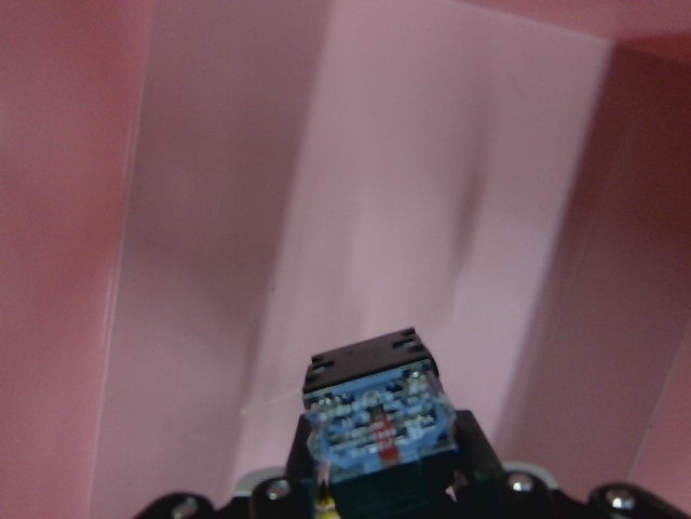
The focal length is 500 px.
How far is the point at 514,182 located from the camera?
0.585 ft

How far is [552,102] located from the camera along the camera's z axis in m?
0.172

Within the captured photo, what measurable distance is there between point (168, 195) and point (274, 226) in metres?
0.039

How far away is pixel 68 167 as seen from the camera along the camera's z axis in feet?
0.474

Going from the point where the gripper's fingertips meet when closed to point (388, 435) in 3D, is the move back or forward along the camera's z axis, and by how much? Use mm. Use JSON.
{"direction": "back", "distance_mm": 40}

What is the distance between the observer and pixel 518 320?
18.9 centimetres

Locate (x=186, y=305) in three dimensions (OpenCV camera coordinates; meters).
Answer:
(-0.060, 0.017, 0.187)

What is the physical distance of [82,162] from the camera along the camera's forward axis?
151 millimetres

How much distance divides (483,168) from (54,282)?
145 mm

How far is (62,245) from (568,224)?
16.9 centimetres

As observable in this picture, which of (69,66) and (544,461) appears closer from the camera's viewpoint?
(69,66)

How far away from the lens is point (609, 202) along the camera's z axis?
18.0 centimetres

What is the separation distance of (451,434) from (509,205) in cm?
9.1

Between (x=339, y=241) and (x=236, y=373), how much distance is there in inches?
2.56

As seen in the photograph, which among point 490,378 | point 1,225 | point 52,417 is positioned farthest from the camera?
point 490,378

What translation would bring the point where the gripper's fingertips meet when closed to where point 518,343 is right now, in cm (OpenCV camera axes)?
(5.3, -2.7, 3.0)

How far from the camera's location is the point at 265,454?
201 mm

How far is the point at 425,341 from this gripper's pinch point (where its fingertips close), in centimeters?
4.5

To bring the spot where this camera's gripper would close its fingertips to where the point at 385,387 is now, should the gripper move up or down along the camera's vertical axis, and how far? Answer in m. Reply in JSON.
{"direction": "up", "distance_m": 0.025}

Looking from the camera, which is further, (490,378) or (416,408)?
(490,378)

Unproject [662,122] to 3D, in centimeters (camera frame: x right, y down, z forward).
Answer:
(11.0, -4.8, 17.4)

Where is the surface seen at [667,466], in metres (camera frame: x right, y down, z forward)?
(0.127, 0.081, 0.198)

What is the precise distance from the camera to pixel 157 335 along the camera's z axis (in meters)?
0.190

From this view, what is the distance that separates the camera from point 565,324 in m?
0.189

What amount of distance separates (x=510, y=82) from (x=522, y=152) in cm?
2.4

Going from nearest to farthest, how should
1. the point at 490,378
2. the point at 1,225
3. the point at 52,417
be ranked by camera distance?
1. the point at 1,225
2. the point at 52,417
3. the point at 490,378
